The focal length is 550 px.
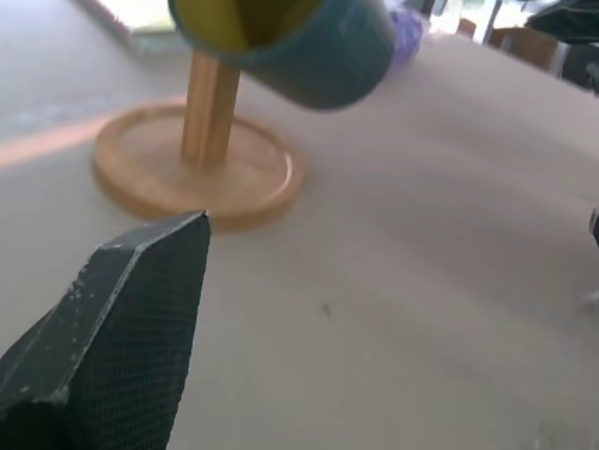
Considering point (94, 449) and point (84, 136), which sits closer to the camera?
point (94, 449)

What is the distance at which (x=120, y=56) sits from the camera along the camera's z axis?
0.452 metres

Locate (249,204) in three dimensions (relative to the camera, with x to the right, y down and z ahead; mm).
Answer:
(-27, -11, 307)

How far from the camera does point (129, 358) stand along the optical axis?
0.070 meters

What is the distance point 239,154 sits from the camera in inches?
13.62

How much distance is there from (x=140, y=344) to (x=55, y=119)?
1.057 feet

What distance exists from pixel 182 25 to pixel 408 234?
0.175 metres

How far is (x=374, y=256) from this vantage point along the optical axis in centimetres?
30.7

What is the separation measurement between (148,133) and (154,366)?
0.934 ft

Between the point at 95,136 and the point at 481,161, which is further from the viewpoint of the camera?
the point at 481,161

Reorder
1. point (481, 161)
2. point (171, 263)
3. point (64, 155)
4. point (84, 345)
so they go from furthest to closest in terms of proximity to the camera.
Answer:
point (481, 161), point (64, 155), point (171, 263), point (84, 345)

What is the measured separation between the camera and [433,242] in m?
0.329

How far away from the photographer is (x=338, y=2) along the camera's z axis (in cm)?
22.2

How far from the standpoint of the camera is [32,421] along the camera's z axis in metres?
0.058

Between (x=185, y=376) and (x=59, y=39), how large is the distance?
440 mm

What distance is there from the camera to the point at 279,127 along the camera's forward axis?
408mm

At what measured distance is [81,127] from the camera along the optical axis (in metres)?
0.354

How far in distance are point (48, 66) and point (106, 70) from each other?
0.040 m

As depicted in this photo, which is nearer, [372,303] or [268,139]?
[372,303]

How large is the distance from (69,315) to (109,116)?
1.086ft

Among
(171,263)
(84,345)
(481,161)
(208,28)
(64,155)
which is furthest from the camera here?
(481,161)

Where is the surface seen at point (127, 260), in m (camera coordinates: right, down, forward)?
(-0.022, 0.004, 0.073)

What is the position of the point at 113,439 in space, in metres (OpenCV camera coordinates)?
(-0.021, 0.025, 0.067)
